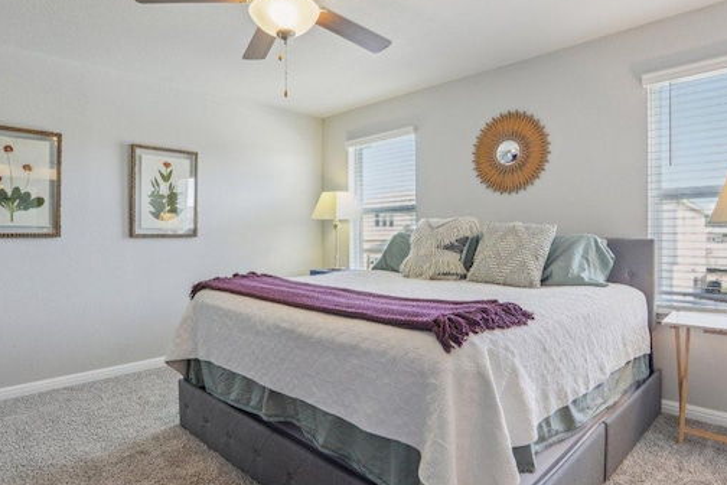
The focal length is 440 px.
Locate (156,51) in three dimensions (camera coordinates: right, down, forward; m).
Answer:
(-1.46, -1.35, 3.10)

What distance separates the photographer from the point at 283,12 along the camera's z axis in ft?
5.92

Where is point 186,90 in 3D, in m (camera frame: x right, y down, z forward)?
(-1.55, -1.34, 3.84)

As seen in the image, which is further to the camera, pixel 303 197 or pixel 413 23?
pixel 303 197

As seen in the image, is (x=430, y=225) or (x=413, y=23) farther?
(x=430, y=225)

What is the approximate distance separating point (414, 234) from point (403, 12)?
1.47 meters

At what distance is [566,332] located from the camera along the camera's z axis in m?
1.66

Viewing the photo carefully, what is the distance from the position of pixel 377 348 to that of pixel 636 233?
2271 mm

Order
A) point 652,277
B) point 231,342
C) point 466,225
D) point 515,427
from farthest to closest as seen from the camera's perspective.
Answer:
point 466,225, point 652,277, point 231,342, point 515,427

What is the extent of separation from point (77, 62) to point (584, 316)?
376cm

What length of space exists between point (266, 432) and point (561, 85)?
292 cm

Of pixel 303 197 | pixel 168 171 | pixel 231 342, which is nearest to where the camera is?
pixel 231 342

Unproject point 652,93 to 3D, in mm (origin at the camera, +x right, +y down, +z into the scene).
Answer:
(1826, -942, 2738)

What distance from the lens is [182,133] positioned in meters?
3.83

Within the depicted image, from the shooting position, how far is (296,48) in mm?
3034

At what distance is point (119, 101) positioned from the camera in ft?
11.4

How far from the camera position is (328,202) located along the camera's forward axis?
4305 millimetres

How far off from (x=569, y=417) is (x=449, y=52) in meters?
2.53

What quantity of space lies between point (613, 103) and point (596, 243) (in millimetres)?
960

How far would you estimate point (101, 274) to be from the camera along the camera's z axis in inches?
135

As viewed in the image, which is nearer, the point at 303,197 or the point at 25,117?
the point at 25,117

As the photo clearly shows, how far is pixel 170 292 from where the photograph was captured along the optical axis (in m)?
3.80

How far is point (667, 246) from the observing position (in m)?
2.74
